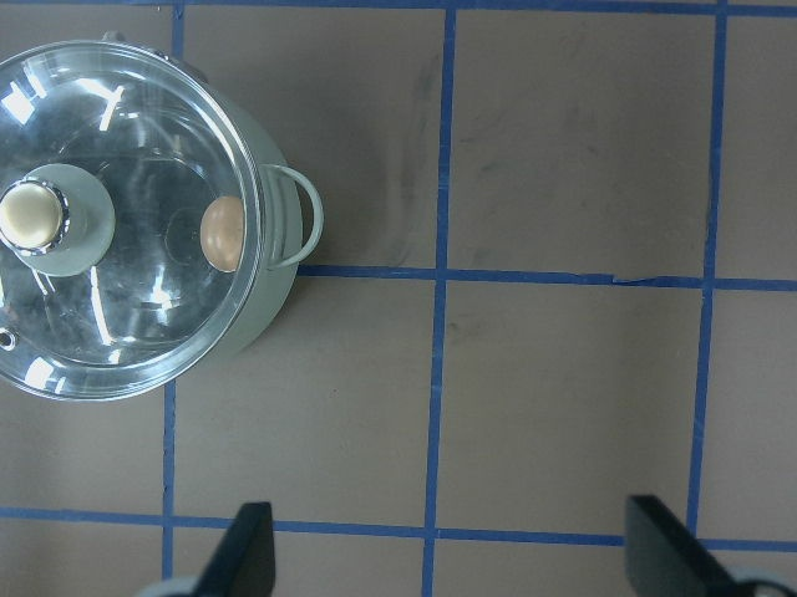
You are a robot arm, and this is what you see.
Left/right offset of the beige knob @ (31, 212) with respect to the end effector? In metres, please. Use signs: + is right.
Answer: -0.217
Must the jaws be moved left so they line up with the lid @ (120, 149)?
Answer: yes
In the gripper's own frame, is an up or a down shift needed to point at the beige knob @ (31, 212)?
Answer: up
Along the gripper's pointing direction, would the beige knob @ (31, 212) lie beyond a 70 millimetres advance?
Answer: yes
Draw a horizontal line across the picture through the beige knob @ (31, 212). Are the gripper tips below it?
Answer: yes
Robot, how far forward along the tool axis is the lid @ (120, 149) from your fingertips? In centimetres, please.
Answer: 31.5
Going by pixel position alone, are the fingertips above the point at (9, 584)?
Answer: yes
